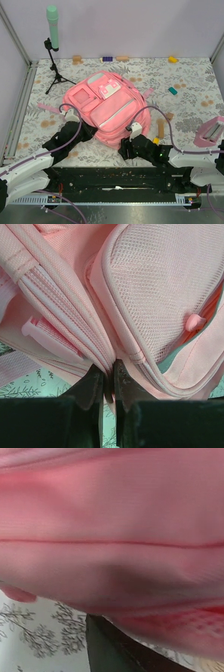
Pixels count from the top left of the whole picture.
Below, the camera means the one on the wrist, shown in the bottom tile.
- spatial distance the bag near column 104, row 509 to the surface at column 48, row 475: 2.0 cm.
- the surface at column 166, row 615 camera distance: 11.2 cm.
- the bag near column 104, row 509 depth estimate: 9.4 cm.
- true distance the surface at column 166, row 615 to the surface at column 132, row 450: 5.3 cm.
